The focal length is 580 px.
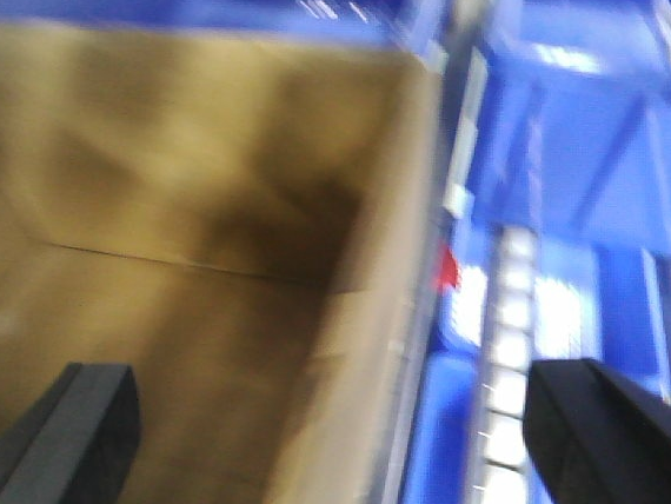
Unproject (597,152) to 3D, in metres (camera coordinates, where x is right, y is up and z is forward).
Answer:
(0.195, 0.075, 0.440)

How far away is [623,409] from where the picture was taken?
0.100 meters

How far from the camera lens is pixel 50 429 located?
0.091 meters

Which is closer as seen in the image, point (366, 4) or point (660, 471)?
point (660, 471)

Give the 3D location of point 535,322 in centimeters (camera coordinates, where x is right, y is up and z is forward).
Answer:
(16.0, -5.6, 47.5)

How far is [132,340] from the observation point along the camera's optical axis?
436mm

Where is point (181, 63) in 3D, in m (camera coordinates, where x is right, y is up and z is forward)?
(-0.089, 0.110, 0.337)

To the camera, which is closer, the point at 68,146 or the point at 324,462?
the point at 324,462

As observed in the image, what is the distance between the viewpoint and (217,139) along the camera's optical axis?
0.377 meters

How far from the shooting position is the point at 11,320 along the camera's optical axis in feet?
1.467

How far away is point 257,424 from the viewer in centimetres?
38.7

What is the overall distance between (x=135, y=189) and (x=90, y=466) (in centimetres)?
36.4

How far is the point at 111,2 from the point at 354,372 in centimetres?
56.5

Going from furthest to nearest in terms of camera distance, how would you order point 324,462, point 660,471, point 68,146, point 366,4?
point 366,4, point 68,146, point 324,462, point 660,471

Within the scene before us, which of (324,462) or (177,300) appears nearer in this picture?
(324,462)

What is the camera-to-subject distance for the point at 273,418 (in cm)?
39.1

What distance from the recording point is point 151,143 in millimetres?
389

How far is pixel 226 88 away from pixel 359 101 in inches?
3.13

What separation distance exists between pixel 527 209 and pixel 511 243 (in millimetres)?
33

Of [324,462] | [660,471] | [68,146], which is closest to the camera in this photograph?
[660,471]

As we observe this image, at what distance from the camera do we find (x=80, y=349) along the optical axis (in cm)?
43.3

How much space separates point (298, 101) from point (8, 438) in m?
0.284

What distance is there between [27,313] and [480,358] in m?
0.351
